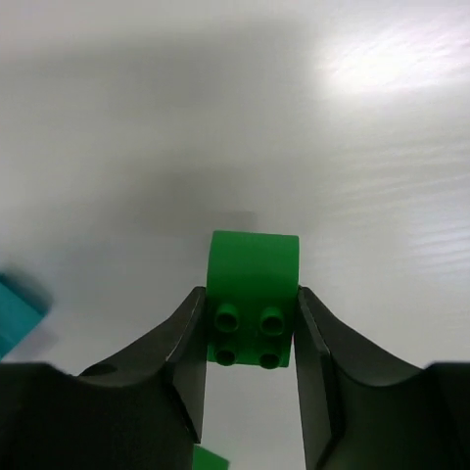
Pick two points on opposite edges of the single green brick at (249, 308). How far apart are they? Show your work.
True size ≈ 4.7 cm
Edges: (246, 364), (255, 233)
Size in the image = √((255 − 246)² + (364 − 233)²) = 131 px
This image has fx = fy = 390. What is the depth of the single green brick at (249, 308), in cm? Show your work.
Distance from the camera = focal length × true size ÷ size in the image = 390 × 4.7 ÷ 131 = 14.0 cm
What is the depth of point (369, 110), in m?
0.167
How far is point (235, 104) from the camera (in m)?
0.168
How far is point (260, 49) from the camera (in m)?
0.160
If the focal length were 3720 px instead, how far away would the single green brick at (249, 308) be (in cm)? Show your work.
Distance from the camera = focal length × true size ÷ size in the image = 3720 × 4.7 ÷ 131 = 133.5 cm
